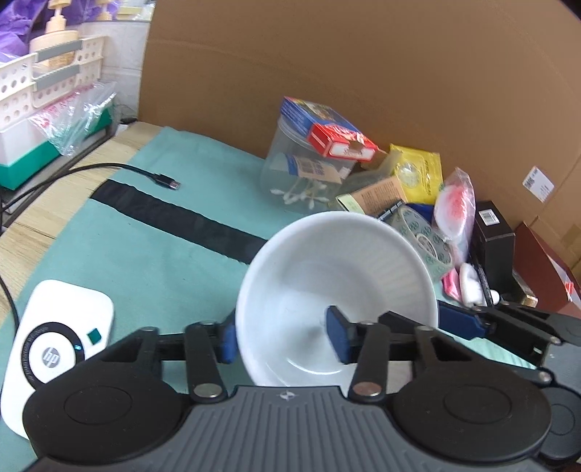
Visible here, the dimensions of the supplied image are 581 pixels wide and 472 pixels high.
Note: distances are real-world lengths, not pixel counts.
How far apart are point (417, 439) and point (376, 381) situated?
0.022 meters

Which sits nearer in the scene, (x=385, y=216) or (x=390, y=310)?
(x=390, y=310)

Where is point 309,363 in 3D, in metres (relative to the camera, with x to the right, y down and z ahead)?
(0.013, 0.068, 0.145)

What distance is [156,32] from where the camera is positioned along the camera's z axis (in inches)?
8.96

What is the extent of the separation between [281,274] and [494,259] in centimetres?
29.4

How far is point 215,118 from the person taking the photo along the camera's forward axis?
0.309 metres

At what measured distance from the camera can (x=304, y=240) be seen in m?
0.144

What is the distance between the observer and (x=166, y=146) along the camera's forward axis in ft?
0.928

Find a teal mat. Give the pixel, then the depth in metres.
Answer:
(145, 254), 0.179 metres

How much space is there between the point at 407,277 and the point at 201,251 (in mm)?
148

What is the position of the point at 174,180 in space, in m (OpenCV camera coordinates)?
(-0.111, -0.064, 0.243)

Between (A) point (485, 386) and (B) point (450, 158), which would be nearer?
(A) point (485, 386)

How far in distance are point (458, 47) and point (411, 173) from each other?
0.586 ft

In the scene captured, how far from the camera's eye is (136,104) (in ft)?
0.988

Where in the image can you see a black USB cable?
(160,180)

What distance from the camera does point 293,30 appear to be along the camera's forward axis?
0.228m

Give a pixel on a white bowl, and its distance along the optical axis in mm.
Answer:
[338,291], 164 mm

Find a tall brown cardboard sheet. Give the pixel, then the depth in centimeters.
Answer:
(363, 73), 25.3 centimeters

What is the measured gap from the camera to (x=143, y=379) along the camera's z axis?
0.192 ft

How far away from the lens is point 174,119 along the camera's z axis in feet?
1.024

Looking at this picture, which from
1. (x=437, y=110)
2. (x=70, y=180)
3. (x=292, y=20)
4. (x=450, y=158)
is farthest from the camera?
(x=450, y=158)
